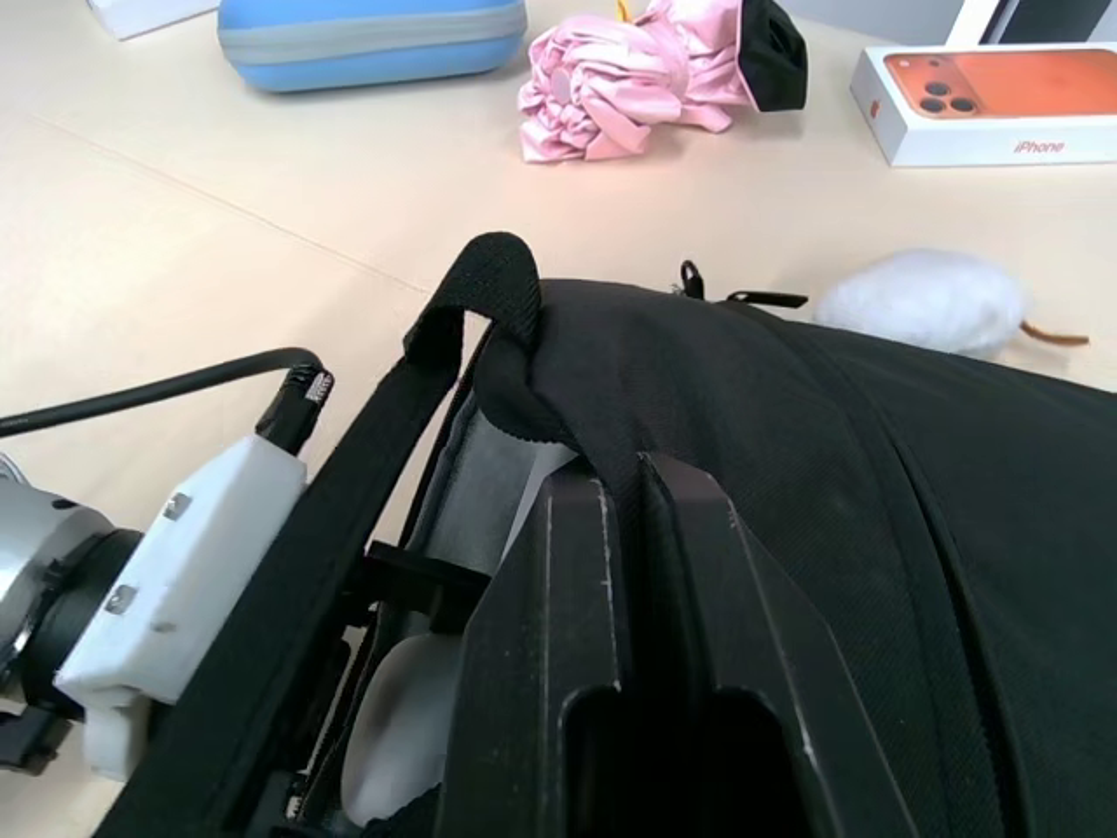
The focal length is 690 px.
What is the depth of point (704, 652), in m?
0.060
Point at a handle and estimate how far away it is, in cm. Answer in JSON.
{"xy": [498, 288], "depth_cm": 13.1}
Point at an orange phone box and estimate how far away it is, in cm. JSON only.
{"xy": [995, 103], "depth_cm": 40.4}
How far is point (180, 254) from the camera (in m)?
0.355
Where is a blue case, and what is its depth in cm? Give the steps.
Location: (369, 41)
Opposite edges: (222, 45), (519, 45)
Size in pixels = 519 - 222 = 297 px
True size ≈ 18.6 cm
Depth = focal length × true size / size in pixels = 690 × 18.6 / 297 = 43.2 cm
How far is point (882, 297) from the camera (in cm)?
31.0
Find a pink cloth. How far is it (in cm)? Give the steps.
Location: (629, 79)
Opposite edges: (519, 93), (735, 66)
Size in pixels = √((735 - 519)² + (93 - 66)²) = 218 px
True size ≈ 12.7 cm
Depth = focal length × true size / size in pixels = 690 × 12.7 / 218 = 40.2 cm
